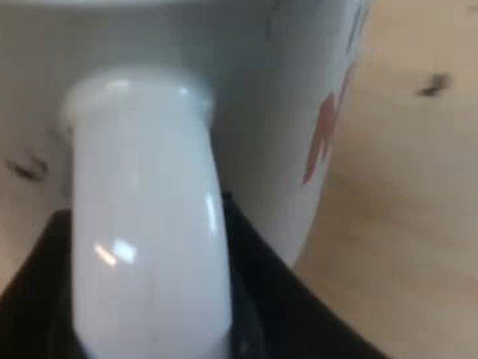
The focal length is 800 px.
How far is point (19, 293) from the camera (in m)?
0.078
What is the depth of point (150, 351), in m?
0.074
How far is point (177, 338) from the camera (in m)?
0.075
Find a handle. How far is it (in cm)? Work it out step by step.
Location: (149, 232)
Opposite edges: (73, 231), (224, 223)
Size in pixels = sqrt((224 - 73)**2 + (231 - 223)**2) = 151 px
Actual size ~ 1.6 cm
Depth = focal length * actual size / size in pixels = 800 * 1.6 / 151 = 8.5 cm
